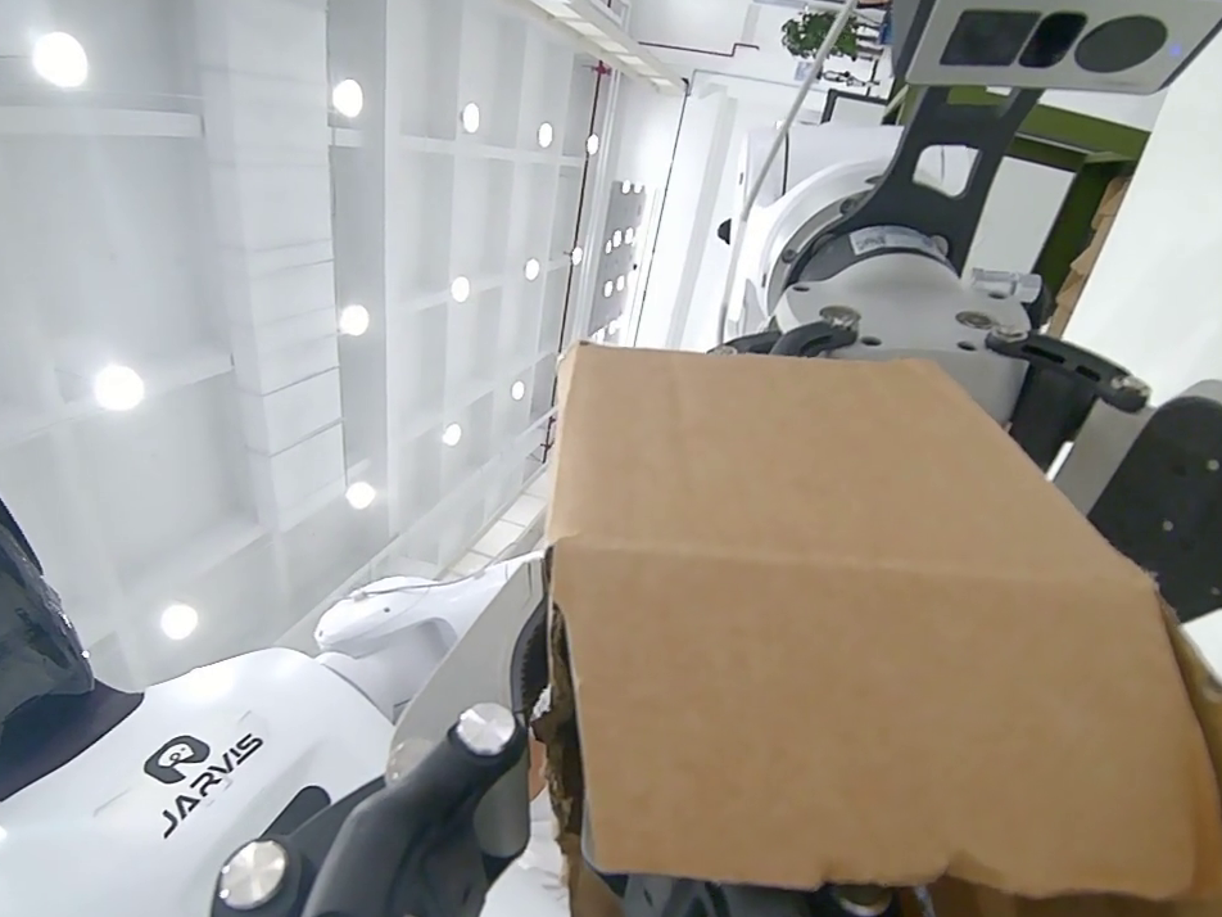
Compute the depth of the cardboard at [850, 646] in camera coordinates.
67 millimeters
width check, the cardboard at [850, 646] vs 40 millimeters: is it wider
yes
